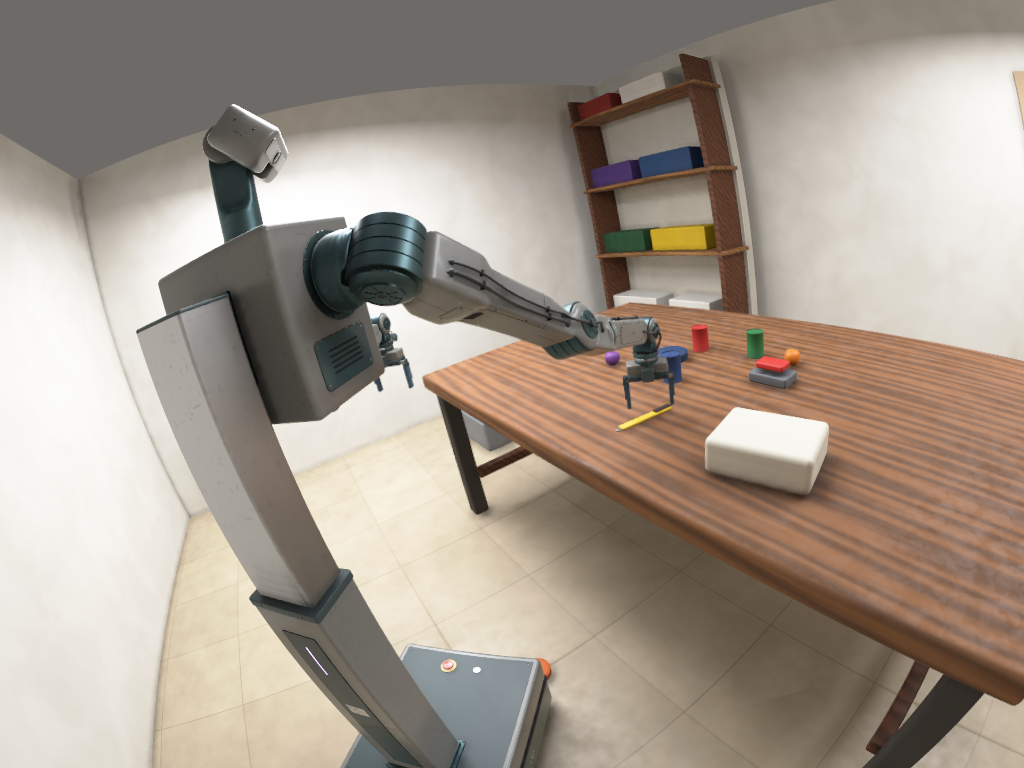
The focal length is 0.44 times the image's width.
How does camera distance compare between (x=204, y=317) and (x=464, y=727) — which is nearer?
(x=204, y=317)

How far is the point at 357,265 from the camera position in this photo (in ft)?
1.690

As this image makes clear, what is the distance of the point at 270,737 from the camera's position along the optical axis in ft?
3.573

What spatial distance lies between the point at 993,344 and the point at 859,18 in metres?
2.222

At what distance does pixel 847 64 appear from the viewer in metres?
1.781

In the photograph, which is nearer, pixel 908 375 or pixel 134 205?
pixel 908 375

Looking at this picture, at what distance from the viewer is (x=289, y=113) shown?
101.26 inches

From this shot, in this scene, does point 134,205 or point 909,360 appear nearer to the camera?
point 909,360

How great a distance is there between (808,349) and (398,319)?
279.9 cm

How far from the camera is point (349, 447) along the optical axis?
3.345 metres

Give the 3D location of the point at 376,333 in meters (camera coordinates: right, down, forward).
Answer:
(-0.411, -0.153, 1.309)

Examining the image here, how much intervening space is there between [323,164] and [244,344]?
2.926 metres

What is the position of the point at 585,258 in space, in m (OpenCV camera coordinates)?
(0.703, -1.200, 4.125)

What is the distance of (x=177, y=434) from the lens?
504 millimetres

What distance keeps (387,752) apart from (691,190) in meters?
3.740

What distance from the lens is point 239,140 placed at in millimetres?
481

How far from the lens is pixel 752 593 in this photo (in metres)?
1.372

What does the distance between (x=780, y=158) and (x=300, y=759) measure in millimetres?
4247

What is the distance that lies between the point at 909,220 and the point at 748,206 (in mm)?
1312

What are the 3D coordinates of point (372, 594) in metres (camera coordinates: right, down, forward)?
(-0.636, 0.960, 1.818)

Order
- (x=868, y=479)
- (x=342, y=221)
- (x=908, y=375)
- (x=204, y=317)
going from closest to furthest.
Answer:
(x=204, y=317), (x=342, y=221), (x=868, y=479), (x=908, y=375)

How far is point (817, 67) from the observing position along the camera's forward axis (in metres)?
1.972

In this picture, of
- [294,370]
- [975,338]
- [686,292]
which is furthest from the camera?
[686,292]
